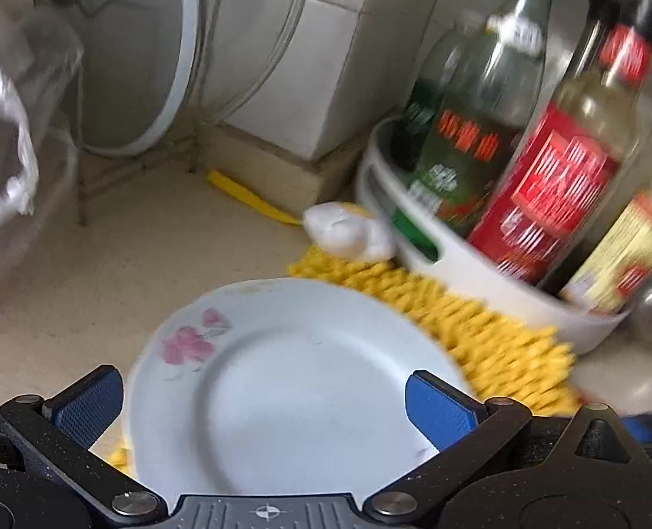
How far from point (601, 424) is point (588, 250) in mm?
254

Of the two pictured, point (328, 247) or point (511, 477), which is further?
point (328, 247)

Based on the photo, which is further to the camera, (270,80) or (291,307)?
(270,80)

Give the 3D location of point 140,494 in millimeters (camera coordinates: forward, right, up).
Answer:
(60, -29, -38)

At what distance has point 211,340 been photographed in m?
0.208

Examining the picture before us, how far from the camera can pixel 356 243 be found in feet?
0.928

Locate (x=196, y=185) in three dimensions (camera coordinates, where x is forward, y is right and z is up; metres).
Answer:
(0.336, -0.101, 0.063)

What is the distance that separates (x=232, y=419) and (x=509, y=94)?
24.6cm

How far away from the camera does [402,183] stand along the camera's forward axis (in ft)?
1.054

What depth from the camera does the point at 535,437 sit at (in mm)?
88

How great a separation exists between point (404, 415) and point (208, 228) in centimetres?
18.2

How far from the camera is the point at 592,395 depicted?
311mm

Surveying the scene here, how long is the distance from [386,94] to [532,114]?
22.9cm

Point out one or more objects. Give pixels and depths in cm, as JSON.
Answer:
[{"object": "beige tabletop", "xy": [127, 274], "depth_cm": 24.9}, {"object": "white plate", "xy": [292, 392], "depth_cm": 20.9}]

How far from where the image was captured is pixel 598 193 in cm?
23.0

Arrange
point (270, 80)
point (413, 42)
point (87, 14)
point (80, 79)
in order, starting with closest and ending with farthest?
point (80, 79) < point (87, 14) < point (270, 80) < point (413, 42)

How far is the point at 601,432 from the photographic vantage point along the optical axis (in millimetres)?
83

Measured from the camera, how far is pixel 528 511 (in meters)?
0.056
